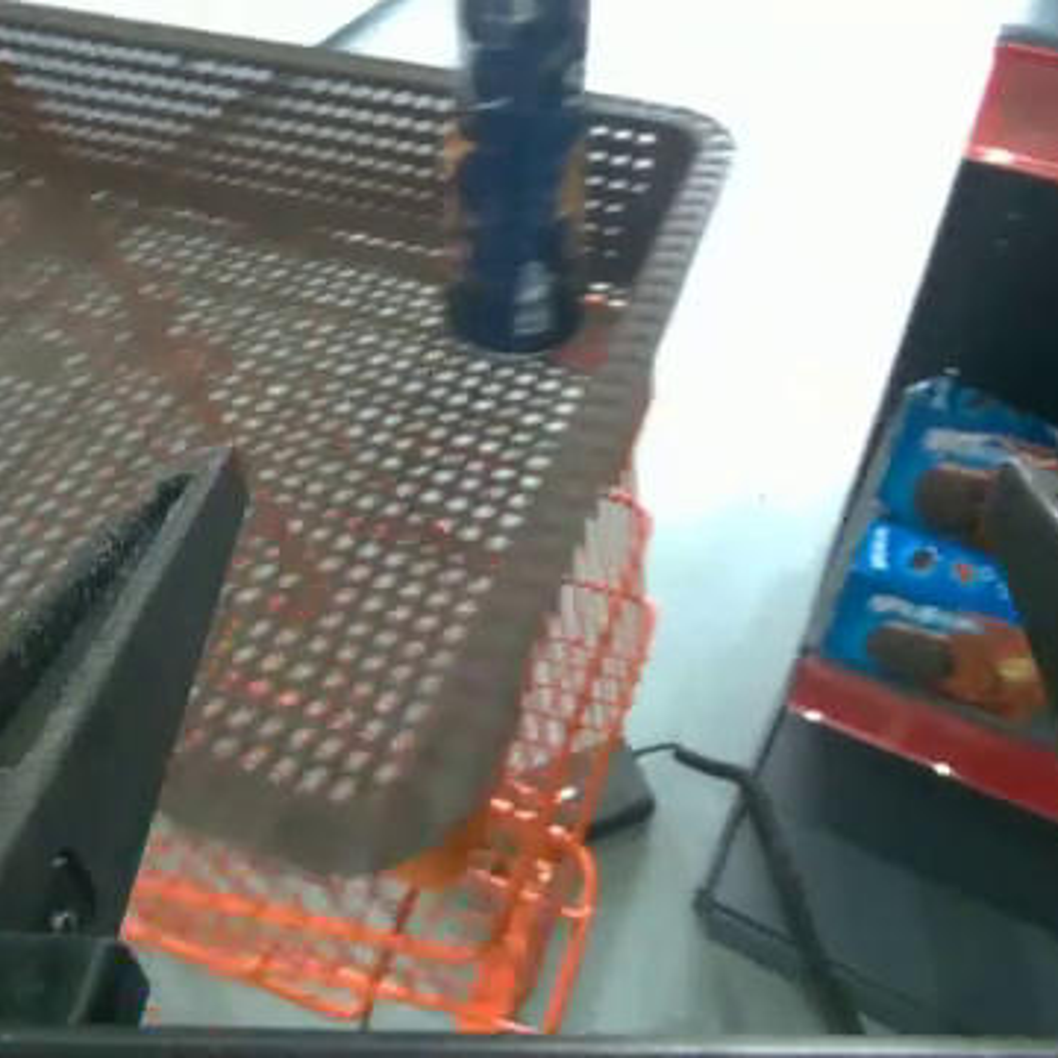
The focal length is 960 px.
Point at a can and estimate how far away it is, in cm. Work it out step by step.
Position in the image: (515, 130)
Endpoints: (447, 176), (583, 178)
Span in the image = √((583 - 447)² + (178 - 176)²) = 136 px
Real span ≈ 5.0 cm
Depth = focal length × real span / span in the image = 960 × 5.0 / 136 = 35.3 cm
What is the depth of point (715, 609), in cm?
121.6
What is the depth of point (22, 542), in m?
0.368
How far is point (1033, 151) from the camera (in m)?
0.335
